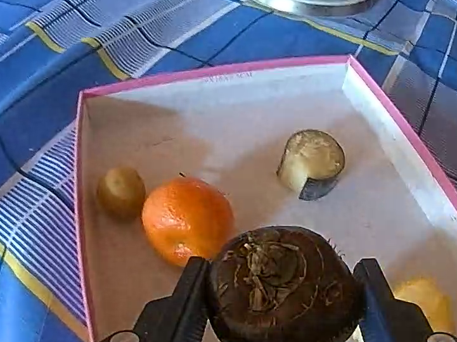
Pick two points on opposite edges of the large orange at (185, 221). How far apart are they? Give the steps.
Physical size ~ 4.0 cm
Endpoints: (148, 239), (228, 201)
Size in the image = sqrt((228 - 148)**2 + (239 - 201)**2) = 89 px
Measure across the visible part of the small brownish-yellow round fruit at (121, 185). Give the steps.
Physical size ~ 2.7 cm
Endpoints: (121, 166), (121, 220)
Size in the image = 220 - 166 = 54 px
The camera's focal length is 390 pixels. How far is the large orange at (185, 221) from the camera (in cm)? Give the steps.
Depth = focal length * physical size / size in the image = 390 * 4.0 / 89 = 17.5 cm
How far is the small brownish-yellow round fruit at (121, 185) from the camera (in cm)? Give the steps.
Depth = focal length * physical size / size in the image = 390 * 2.7 / 54 = 19.5 cm
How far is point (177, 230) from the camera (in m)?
0.160
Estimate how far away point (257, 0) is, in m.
0.379
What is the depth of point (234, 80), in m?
0.251
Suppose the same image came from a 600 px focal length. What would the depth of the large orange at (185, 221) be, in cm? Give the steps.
Depth = focal length * physical size / size in the image = 600 * 4.0 / 89 = 27.0 cm
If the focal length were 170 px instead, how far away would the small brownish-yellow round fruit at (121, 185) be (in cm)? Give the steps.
Depth = focal length * physical size / size in the image = 170 * 2.7 / 54 = 8.5 cm
